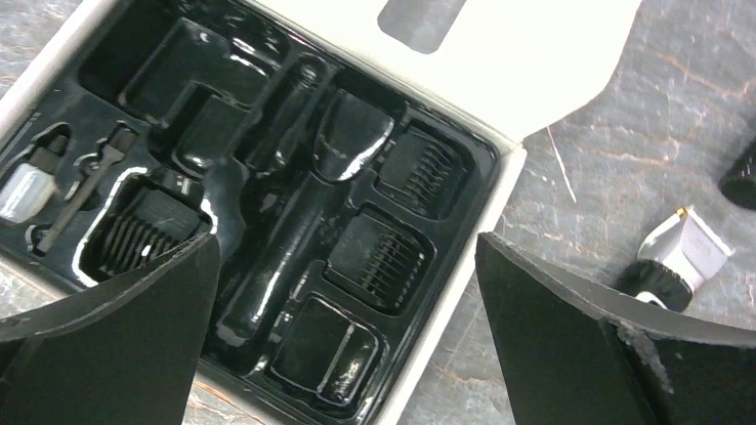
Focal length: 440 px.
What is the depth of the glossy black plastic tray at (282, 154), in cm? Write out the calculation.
Real size ≈ 25.0 cm
Opposite edges: (51, 89), (430, 308)
Apparent size = √((430 - 51)² + (308 - 89)²) = 438 px
Depth = focal length × real size / apparent size = 440 × 25.0 / 438 = 25.1 cm
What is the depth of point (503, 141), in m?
0.267
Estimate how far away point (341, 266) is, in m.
0.255
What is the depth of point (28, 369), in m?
0.061
